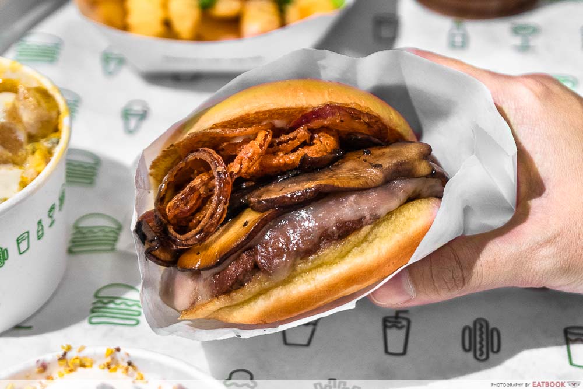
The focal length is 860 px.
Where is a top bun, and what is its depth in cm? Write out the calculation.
Pixel: (271, 109)
Edges: (153, 163), (388, 104)
Span in pixels = √((388 - 153)² + (163 - 104)²) = 242 px
Physical span ≈ 8.8 cm
Distance from the camera = focal length · physical span / span in pixels = 860 · 8.8 / 242 = 31.3 cm
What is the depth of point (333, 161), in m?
0.31
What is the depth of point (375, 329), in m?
0.35
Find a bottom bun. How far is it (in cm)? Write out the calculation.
Pixel: (327, 271)
Edges: (182, 318), (437, 210)
Span in pixels = √((437 - 182)² + (318 - 210)²) = 277 px
Physical span ≈ 9.7 cm
Distance from the camera = focal length · physical span / span in pixels = 860 · 9.7 / 277 = 30.1 cm
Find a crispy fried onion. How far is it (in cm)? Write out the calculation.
Pixel: (193, 199)
Edges: (173, 244), (214, 151)
Span in pixels = √((214 - 173)² + (244 - 151)²) = 102 px
Physical span ≈ 3.6 cm
Distance from the camera = focal length · physical span / span in pixels = 860 · 3.6 / 102 = 30.4 cm
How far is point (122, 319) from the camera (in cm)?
35.0
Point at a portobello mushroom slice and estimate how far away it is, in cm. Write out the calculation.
Pixel: (348, 175)
Edges: (248, 203), (430, 152)
Span in pixels = √((430 - 248)² + (203 - 152)²) = 189 px
Physical span ≈ 6.6 cm
Distance from the camera = focal length · physical span / span in pixels = 860 · 6.6 / 189 = 30.0 cm
